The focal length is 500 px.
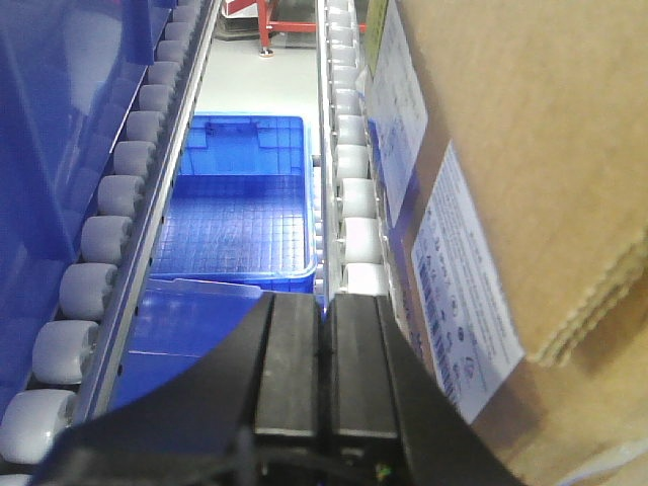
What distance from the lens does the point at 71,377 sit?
238 mm

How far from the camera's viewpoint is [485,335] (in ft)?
0.468

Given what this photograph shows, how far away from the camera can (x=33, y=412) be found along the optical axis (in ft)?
0.723

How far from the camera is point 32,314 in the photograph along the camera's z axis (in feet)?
0.778

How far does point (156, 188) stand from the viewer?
1.144 ft

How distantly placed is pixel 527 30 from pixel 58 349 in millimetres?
236

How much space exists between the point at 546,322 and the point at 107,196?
0.275 metres

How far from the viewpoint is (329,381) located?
0.086 m

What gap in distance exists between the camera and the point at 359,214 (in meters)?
0.311

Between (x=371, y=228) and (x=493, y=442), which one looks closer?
(x=493, y=442)

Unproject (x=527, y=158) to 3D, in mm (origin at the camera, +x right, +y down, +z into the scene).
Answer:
(50, -14, 118)

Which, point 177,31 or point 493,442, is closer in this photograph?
point 493,442

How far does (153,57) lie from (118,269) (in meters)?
0.204

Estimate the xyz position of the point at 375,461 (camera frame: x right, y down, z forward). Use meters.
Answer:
(0.009, 0.035, 0.074)

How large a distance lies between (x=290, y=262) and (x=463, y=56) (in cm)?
77.2

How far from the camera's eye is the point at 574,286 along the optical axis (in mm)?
94

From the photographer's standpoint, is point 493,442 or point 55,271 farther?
point 55,271
